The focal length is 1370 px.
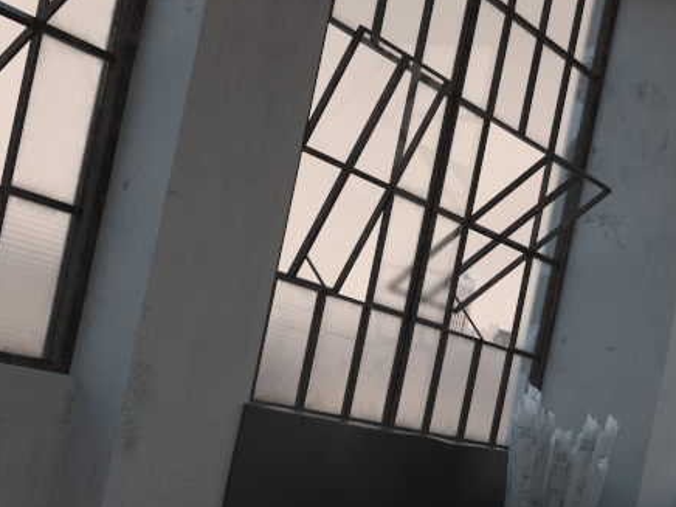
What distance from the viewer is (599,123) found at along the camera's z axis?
657 cm

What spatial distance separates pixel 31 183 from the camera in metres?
3.80

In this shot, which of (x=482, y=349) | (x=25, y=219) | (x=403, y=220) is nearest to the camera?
(x=25, y=219)

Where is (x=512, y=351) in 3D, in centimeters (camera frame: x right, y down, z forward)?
(79, 44, 620)

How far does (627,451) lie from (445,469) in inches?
48.5

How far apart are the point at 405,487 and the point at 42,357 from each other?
1720mm

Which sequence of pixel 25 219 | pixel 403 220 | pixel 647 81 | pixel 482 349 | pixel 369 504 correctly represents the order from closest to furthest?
pixel 25 219 → pixel 369 504 → pixel 403 220 → pixel 482 349 → pixel 647 81

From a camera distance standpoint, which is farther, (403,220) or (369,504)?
(403,220)

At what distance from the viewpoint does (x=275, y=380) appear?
15.7 feet

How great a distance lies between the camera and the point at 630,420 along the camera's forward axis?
20.3ft

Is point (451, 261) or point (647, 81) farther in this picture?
point (647, 81)

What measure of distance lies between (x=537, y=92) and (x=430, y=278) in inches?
43.5

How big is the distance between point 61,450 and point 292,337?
3.90 feet

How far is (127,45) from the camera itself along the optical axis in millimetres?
4001

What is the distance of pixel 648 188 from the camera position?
6359 mm

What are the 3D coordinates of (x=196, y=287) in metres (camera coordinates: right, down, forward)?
(-0.41, 0.10, 4.01)

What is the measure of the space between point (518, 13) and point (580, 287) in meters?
1.33

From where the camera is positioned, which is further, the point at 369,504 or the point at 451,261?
the point at 451,261

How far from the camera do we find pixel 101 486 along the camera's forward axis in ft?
12.4

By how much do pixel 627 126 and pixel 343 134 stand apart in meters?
2.06

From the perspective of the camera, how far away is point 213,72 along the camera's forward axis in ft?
13.0

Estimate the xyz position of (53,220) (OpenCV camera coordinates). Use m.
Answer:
(-0.80, -0.09, 3.87)

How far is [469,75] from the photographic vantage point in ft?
18.5
